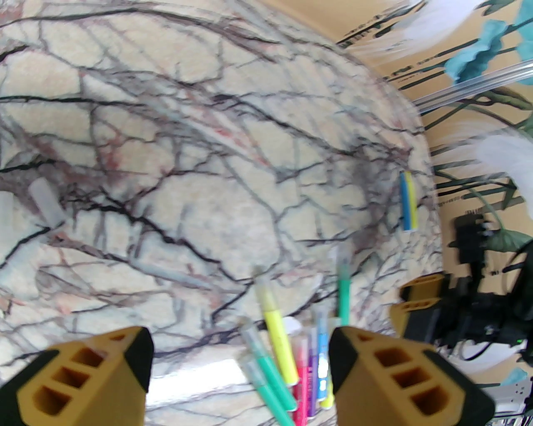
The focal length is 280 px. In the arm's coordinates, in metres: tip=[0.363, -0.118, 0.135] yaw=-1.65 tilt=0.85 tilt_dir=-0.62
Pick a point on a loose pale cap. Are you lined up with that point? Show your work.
Loose pale cap: pixel (46, 201)
Where the gripper would land if lowered vertically: (144, 296)
Gap right in the picture ≈ -0.081 m
Gap up in the picture ≈ 0.065 m
Picture right, in the arm's axes = (cos(yaw), sin(yaw)) = (cos(-1.65), sin(-1.65)) = (-0.079, -0.997)
Picture up, in the arm's axes = (-sin(yaw), cos(yaw)) = (0.997, -0.079)
Move = gap right × picture right + gap up × picture up = -0.081 × (-0.079, -0.997) + 0.065 × (0.997, -0.079) = (0.071, 0.076) m
Goal = tip + move = (0.363, -0.118) + (0.071, 0.076) = (0.434, -0.042) m
Distance to move = √(0.071² + 0.076²) = 0.104 m
Lined up (within 0.02 m)? 0.104 ≥ 0.02, so no
